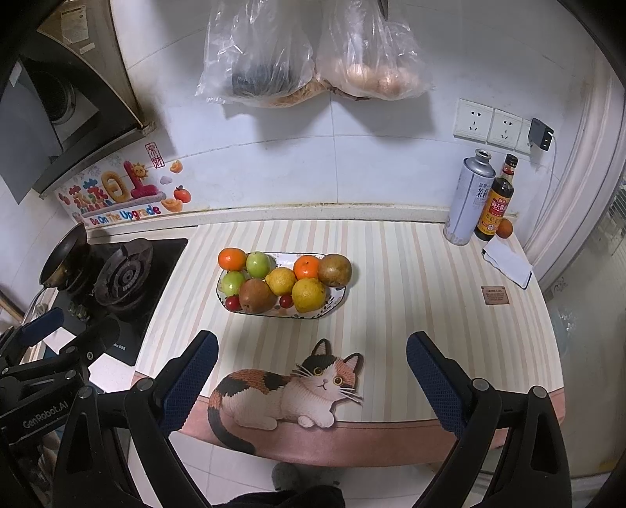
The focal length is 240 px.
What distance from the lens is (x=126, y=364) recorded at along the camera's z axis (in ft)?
1.38

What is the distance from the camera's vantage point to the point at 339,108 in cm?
40.4

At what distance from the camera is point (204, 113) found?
42.0 cm

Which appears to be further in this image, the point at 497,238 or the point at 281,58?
the point at 497,238

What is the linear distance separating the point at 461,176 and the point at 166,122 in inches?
27.16

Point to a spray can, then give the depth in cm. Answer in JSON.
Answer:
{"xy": [470, 199], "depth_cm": 42.9}

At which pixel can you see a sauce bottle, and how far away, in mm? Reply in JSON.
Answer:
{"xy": [499, 199], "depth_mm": 427}

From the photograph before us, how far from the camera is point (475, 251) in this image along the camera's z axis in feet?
1.69

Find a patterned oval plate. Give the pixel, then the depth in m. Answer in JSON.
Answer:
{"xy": [337, 303], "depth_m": 0.447}

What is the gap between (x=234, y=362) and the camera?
42.2 centimetres

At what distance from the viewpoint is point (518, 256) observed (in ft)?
1.53

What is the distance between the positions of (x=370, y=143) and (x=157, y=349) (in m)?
0.66

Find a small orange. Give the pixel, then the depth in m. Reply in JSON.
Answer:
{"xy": [505, 228], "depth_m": 0.494}

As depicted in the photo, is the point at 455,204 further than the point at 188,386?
Yes

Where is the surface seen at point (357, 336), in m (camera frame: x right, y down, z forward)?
(0.084, 0.130, 0.431)

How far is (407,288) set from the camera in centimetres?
48.1

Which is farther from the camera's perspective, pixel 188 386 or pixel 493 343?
pixel 493 343

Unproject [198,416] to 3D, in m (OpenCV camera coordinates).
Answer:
(-0.211, 0.282, 0.353)

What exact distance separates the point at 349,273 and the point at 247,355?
24.7cm

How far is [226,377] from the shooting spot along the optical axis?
1.324ft

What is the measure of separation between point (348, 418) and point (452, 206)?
0.51m
